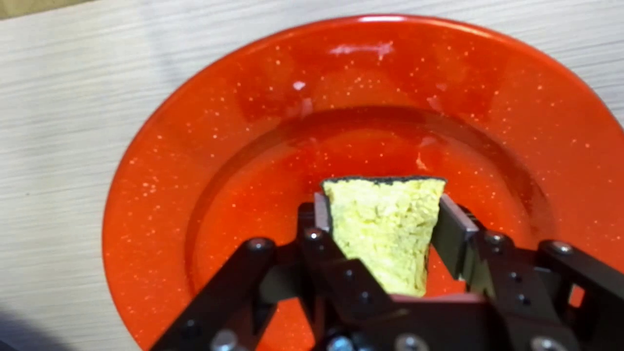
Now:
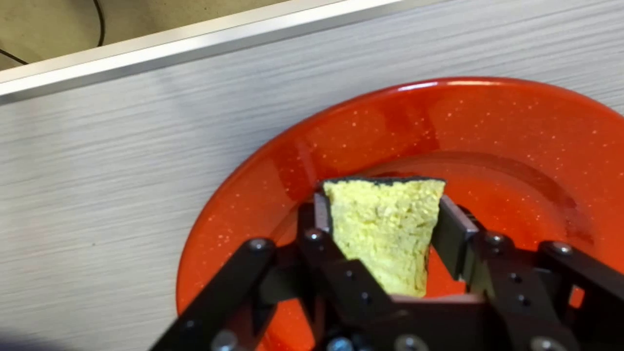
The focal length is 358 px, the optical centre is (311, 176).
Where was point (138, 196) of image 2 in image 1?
[71, 142]
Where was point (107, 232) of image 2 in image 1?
[40, 181]
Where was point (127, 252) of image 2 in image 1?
[63, 205]
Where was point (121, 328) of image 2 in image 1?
[58, 291]
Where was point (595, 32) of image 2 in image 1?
out of view
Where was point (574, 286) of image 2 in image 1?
on the gripper
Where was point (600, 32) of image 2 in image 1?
out of view
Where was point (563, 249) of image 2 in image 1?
on the gripper
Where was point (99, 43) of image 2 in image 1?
hidden
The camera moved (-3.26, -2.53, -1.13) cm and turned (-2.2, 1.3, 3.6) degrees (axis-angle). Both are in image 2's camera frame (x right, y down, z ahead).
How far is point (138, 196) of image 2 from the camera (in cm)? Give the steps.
Same point in image 1: (71, 142)
Lens distortion: small
Without the rotation = (71, 142) rotated by (2.2, -1.3, -3.6) degrees = (56, 143)
Parallax in x = 56 − 138 = -82 px
Pixels from centre = 56 − 311 = -255 px
Depth = (focal length × move right − pixels from centre × move ahead) ÷ parallax = (358 × (-3.26) − (-255) × (-1.13)) ÷ (-82) = (-1167.08 − 288.15) ÷ (-82) = -1455.23 ÷ (-82) = 17.7 cm
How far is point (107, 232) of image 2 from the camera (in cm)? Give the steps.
Same point in image 1: (40, 181)
Lens distortion: small
Without the rotation = (40, 181) rotated by (2.2, -1.3, -3.6) degrees = (28, 185)
Parallax in x = 28 − 107 = -79 px
Pixels from centre = 28 − 311 = -283 px
Depth = (focal length × move right − pixels from centre × move ahead) ÷ parallax = (358 × (-3.26) − (-283) × (-1.13)) ÷ (-79) = (-1167.08 − 319.79) ÷ (-79) = -1486.87 ÷ (-79) = 18.8 cm
